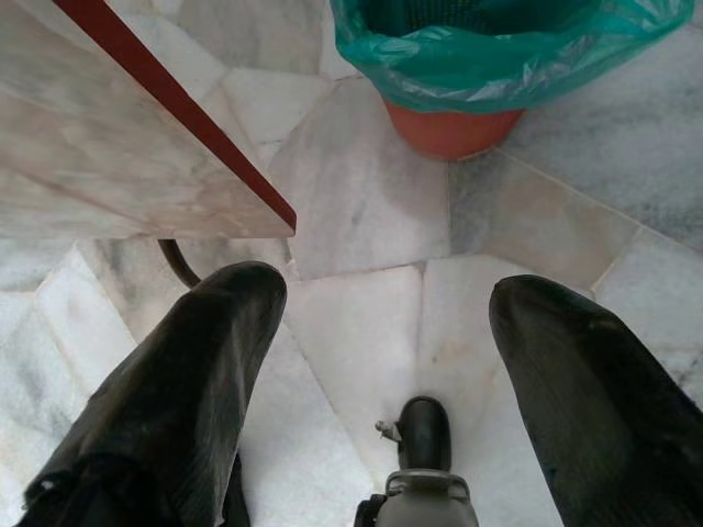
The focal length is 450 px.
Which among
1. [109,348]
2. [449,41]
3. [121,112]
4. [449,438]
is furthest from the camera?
[109,348]

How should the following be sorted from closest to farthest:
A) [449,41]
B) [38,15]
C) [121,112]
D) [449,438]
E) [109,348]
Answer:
[38,15]
[121,112]
[449,41]
[449,438]
[109,348]

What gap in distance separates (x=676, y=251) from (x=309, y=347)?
21.37 inches

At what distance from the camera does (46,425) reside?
714mm

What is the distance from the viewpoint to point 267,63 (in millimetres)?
750

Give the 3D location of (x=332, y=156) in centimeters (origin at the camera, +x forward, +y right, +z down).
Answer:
(70.4, -3.6, -16.3)

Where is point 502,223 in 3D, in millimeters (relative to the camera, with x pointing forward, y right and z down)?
(649, 220, -51)

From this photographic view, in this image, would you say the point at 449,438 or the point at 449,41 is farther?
the point at 449,438

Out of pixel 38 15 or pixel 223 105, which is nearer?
pixel 38 15

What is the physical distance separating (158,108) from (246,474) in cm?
60.5

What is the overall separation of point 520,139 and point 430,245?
211 millimetres

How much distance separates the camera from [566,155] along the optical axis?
0.651m

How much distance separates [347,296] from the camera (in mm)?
668

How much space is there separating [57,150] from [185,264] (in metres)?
0.369

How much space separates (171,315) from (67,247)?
2.616ft

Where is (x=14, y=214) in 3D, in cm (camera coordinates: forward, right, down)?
(36.9, -29.0, -3.7)

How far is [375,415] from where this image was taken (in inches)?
24.98

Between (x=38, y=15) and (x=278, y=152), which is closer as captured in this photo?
(x=38, y=15)

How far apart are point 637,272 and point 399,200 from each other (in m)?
0.354

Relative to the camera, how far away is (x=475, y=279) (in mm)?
642

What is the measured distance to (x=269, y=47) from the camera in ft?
2.473

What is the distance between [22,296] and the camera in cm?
75.9

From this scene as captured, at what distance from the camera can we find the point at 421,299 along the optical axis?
650 mm
